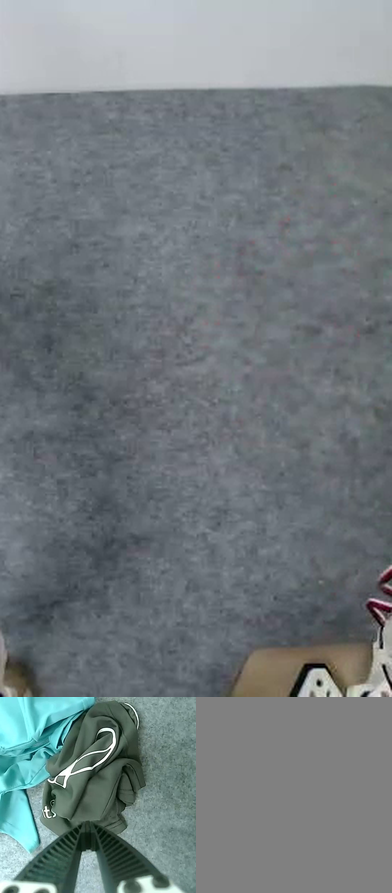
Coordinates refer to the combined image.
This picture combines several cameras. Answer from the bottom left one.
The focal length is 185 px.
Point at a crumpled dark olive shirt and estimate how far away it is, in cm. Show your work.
Position in the image: (94, 775)
Edge pixels: (46, 769), (141, 766)
Apparent size = sqrt((141 - 46)**2 + (769 - 766)**2) = 95 px
True size ~ 11.4 cm
Depth = focal length * true size / apparent size = 185 * 11.4 / 95 = 22.2 cm
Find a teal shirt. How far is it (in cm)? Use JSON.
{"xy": [12, 754], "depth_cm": 22.7}
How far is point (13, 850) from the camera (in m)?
0.263
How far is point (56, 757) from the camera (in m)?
0.223
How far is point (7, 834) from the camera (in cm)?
25.9
